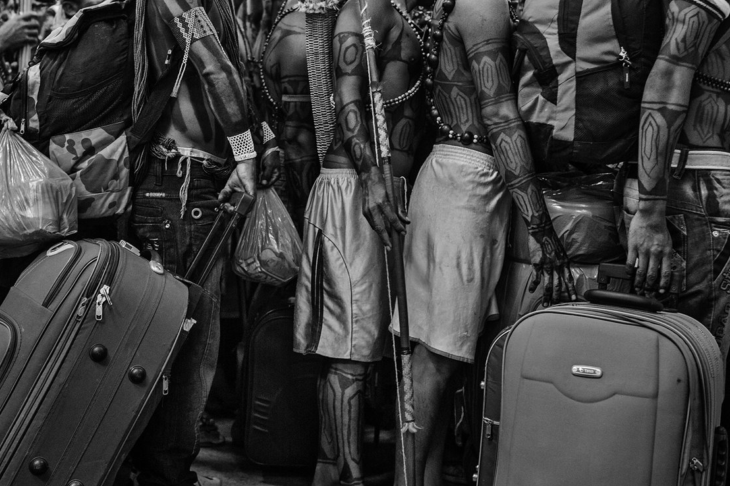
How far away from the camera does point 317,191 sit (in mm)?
2816

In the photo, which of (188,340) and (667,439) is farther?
(188,340)

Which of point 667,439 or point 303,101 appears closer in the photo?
point 667,439

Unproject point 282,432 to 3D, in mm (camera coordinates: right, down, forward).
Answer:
(-258, 592, 3139)

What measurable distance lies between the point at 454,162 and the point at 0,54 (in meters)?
2.04

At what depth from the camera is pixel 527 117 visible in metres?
2.75

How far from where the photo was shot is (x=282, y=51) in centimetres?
318

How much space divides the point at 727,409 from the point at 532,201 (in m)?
0.94

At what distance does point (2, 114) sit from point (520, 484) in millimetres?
1658

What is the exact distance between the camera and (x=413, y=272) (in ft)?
8.85

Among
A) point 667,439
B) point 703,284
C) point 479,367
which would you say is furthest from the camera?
point 479,367

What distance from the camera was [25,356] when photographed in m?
2.26

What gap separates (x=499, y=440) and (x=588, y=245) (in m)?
0.64

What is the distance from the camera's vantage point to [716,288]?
245 centimetres

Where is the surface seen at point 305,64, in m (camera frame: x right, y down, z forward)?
(-0.19, -0.57, 3.14)

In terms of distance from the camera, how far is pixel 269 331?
3.12m

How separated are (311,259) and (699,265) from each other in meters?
1.02

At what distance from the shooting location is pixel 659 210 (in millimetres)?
2320

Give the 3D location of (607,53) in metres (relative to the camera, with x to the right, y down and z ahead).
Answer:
(0.60, -0.48, 2.50)

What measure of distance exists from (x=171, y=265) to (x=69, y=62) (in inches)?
24.4

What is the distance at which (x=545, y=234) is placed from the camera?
2.47 metres

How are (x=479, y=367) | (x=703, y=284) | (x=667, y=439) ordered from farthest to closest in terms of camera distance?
(x=479, y=367)
(x=703, y=284)
(x=667, y=439)

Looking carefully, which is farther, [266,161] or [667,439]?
[266,161]
